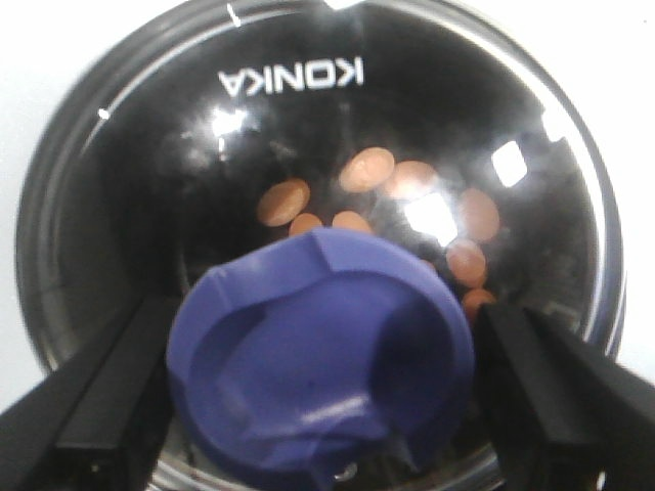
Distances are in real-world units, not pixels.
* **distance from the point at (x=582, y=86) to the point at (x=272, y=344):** 205 mm
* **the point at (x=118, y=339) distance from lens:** 77 mm
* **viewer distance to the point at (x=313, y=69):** 142 mm
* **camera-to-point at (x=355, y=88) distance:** 146 mm
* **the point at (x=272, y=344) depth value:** 74 mm
